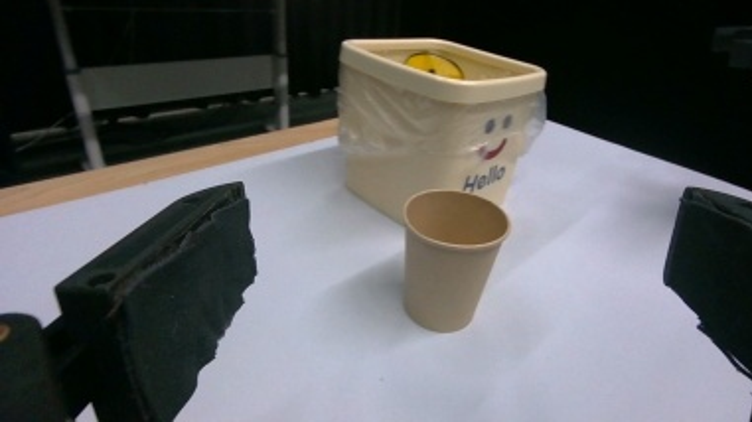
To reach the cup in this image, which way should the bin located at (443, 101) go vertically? Down
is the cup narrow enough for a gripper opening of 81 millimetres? Yep
